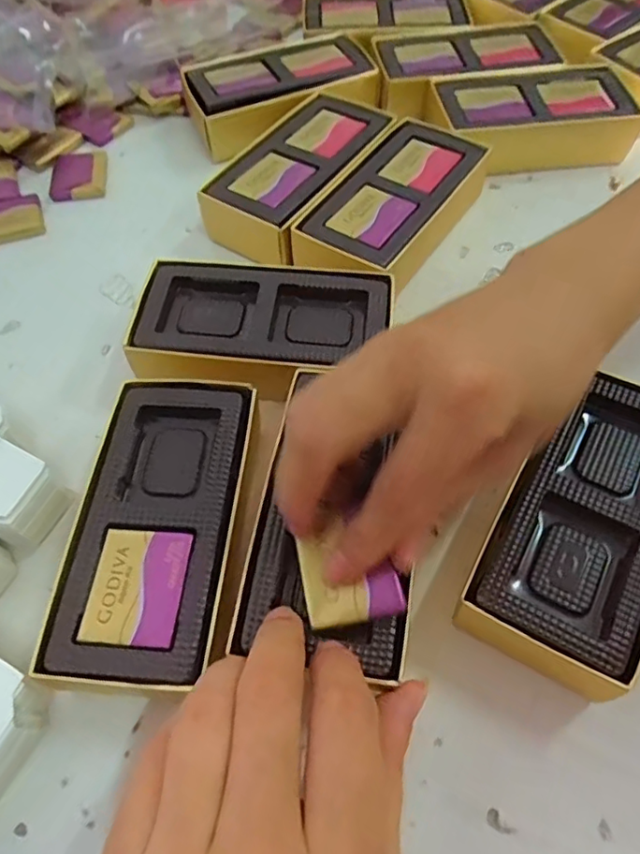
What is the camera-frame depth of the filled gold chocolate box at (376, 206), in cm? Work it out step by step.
Edge pixels: (442, 130), (327, 269)
Actual size across the line of sight ≈ 9.7 cm
Size in the image = √((442 − 327)² + (269 − 130)²) = 180 px
Focal length ≈ 580 px
Distance = focal length × actual size / size in the image = 580 × 9.7 / 180 = 31.3 cm
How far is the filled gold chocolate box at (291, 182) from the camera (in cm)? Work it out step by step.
Edge pixels: (339, 99), (229, 250)
Actual size across the line of sight ≈ 10.7 cm
Size in the image = √((339 − 229)² + (250 − 99)²) = 187 px
Distance = focal length × actual size / size in the image = 580 × 10.7 / 187 = 33.2 cm
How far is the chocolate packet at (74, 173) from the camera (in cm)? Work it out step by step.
Edge pixels: (51, 176), (106, 176)
Actual size across the line of sight ≈ 3.4 cm
Size in the image = 106 − 51 = 55 px
Distance = focal length × actual size / size in the image = 580 × 3.4 / 55 = 35.9 cm
